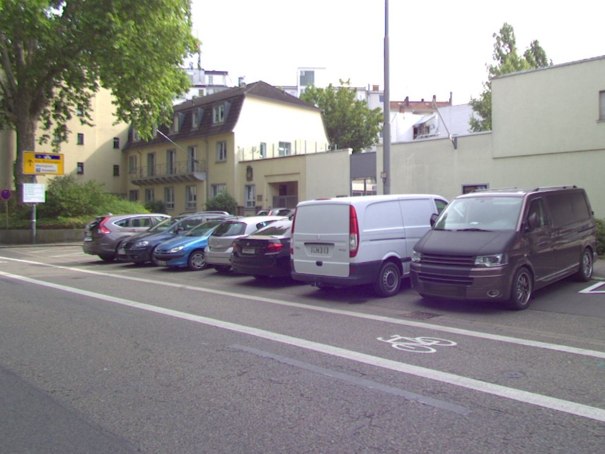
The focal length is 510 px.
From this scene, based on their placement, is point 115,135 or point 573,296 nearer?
point 573,296

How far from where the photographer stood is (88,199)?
31629mm

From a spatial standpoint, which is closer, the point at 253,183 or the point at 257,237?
the point at 257,237

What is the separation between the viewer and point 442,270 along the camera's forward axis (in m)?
7.87

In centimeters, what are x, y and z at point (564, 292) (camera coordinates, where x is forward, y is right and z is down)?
(863, 462, 113)

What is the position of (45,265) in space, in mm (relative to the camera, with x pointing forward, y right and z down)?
(18543, -8588, 1230)

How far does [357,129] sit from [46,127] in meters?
26.3

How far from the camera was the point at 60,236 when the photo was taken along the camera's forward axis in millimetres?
30377

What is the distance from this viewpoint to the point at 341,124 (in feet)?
166

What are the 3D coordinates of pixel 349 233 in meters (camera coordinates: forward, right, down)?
(8.95, 0.84, 0.10)

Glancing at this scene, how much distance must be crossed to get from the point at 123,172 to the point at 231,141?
17.7 meters

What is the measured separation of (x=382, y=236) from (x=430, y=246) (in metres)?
1.17

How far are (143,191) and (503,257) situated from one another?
45875mm

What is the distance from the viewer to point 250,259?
448 inches

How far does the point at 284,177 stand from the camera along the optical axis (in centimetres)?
3625

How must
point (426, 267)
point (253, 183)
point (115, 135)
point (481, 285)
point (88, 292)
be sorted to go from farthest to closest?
point (115, 135) > point (253, 183) > point (88, 292) > point (426, 267) > point (481, 285)

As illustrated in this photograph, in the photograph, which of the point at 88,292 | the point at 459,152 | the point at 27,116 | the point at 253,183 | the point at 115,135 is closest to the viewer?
the point at 88,292

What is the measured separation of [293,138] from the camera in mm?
43769

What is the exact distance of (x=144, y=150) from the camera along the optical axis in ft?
164

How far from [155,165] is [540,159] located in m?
35.6

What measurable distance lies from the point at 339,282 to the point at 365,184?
22072 mm

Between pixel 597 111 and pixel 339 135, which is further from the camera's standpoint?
pixel 339 135

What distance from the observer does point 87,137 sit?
50257 mm
